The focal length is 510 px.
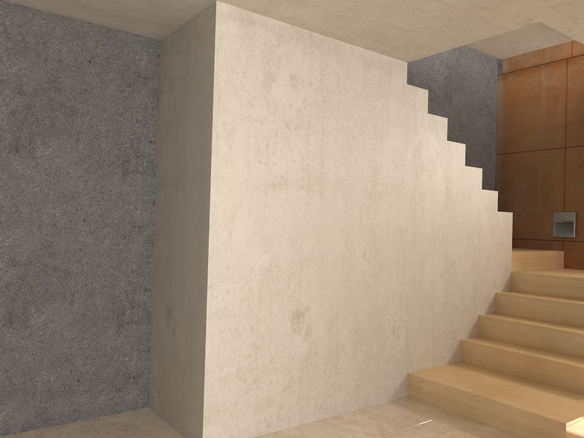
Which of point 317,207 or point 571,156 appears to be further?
point 571,156

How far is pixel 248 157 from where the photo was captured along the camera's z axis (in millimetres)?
2949

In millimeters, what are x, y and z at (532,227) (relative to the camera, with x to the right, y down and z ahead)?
(2629, 96, 5518)

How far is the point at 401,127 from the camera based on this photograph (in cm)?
374

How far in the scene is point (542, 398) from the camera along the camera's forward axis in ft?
10.8

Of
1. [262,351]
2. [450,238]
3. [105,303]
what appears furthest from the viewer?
[450,238]

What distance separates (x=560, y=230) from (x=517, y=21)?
303 centimetres

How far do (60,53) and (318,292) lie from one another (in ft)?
7.14

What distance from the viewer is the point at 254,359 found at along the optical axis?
2983 mm

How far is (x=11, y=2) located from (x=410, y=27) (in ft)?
7.74

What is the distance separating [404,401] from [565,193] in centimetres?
301

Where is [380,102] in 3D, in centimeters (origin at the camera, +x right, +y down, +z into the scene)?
(63, -83, 360)

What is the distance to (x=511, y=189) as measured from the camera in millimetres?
5733

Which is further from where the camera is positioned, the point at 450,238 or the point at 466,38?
the point at 450,238

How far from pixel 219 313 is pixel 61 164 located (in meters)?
1.34

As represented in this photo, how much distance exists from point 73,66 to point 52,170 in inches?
26.0

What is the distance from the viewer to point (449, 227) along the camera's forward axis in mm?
4088

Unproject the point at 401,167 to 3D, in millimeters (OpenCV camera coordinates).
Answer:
(813, -378, 3744)

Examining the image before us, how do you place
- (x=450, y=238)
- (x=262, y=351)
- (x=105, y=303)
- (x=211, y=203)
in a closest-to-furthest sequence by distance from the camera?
(x=211, y=203)
(x=262, y=351)
(x=105, y=303)
(x=450, y=238)

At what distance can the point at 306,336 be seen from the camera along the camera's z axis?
3.22 meters

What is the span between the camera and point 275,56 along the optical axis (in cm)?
306

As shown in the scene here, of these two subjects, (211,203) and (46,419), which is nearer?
(211,203)

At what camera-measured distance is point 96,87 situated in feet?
10.5
